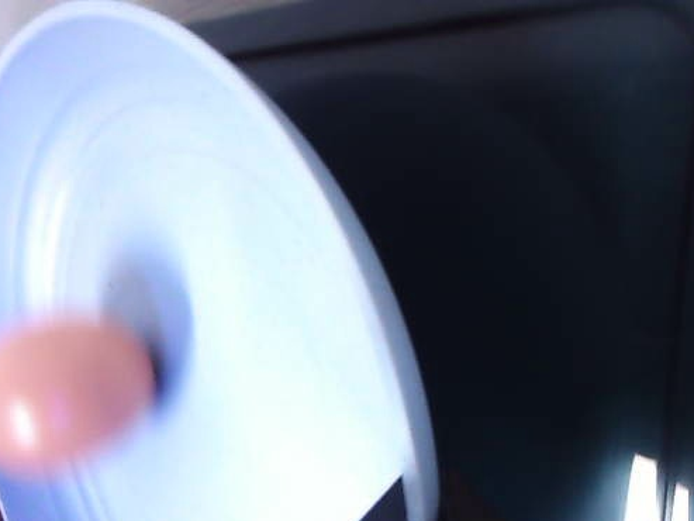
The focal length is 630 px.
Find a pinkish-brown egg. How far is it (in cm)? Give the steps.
Location: (59, 386)
Endpoints: (28, 325), (85, 454)
Span in pixels = √((85 - 28)² + (454 - 325)²) = 141 px
True span ≈ 3.9 cm
Distance from the camera = focal length × true span / span in pixels = 630 × 3.9 / 141 = 17.4 cm
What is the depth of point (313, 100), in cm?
15.6
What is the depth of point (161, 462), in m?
0.196
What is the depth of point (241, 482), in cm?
17.4
